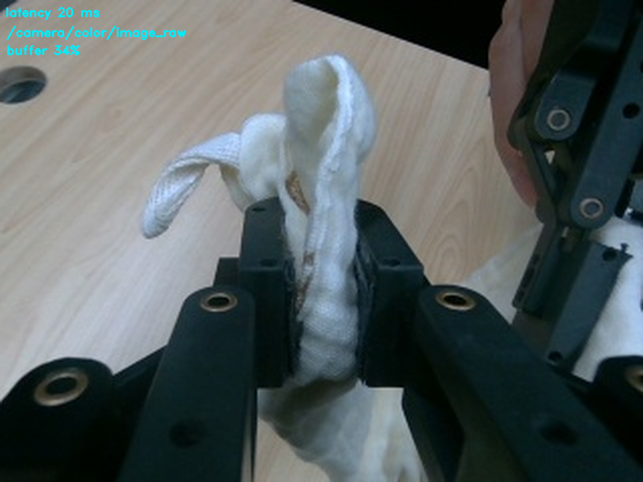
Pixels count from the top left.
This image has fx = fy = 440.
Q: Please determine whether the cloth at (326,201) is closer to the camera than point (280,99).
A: yep
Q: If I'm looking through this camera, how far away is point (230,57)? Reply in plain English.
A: The estimated depth of point (230,57) from the camera is 41.8 cm.
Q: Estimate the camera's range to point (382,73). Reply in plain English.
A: The camera is separated from point (382,73) by 43.8 cm.
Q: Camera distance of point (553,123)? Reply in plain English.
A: The distance from the camera to point (553,123) is 12.0 cm.
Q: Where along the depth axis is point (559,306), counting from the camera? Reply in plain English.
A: The depth of point (559,306) is 11.8 cm.
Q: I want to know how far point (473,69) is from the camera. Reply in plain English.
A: Measured from the camera, point (473,69) is 46.3 cm away.
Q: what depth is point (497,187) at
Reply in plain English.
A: Point (497,187) has a depth from the camera of 38.4 cm.
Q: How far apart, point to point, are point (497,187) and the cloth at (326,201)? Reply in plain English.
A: distance from point (497,187) to the cloth at (326,201) is roughly 32.7 cm
